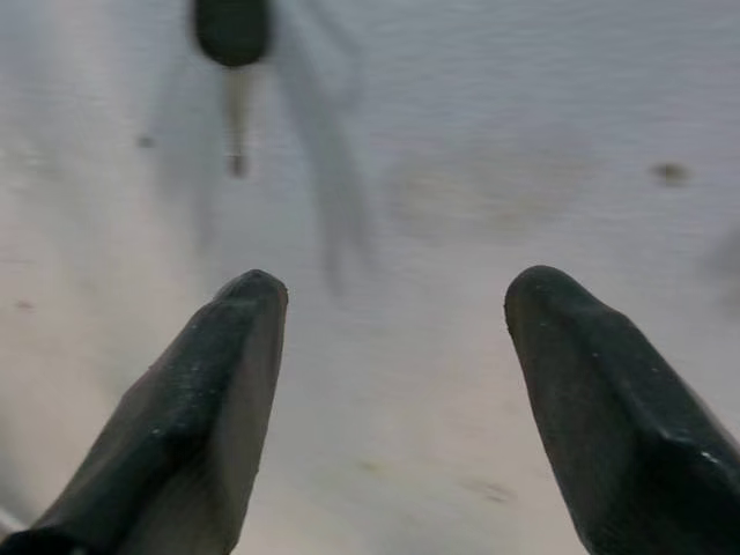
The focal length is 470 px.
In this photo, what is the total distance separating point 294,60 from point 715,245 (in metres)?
0.16

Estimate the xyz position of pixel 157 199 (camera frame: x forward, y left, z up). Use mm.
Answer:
(255, 115, 39)

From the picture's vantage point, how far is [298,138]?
0.645 ft

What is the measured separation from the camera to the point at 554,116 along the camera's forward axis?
0.15 metres

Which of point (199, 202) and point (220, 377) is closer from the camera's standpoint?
point (220, 377)

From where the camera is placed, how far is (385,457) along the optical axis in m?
0.26

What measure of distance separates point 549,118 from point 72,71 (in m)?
0.24

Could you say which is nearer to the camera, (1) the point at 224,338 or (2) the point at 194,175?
(1) the point at 224,338

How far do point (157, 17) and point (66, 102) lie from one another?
0.311ft

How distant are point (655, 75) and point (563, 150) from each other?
3.2 cm

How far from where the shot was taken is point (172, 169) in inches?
9.38

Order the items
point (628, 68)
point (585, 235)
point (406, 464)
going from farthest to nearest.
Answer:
point (406, 464), point (585, 235), point (628, 68)

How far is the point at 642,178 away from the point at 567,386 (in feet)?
0.34

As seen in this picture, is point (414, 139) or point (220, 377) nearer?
point (220, 377)

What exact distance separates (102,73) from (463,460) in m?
0.26

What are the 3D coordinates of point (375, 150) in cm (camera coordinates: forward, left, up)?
(18.5, -0.2, 4.7)

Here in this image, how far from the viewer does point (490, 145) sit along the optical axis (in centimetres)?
16.5

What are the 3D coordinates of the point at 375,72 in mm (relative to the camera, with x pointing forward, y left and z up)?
(171, -2, 72)

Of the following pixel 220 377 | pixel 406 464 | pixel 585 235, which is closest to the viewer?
pixel 220 377

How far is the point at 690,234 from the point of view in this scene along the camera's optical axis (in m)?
0.15

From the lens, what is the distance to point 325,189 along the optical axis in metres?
0.20

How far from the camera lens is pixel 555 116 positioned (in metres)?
0.15

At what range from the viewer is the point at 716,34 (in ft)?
0.41
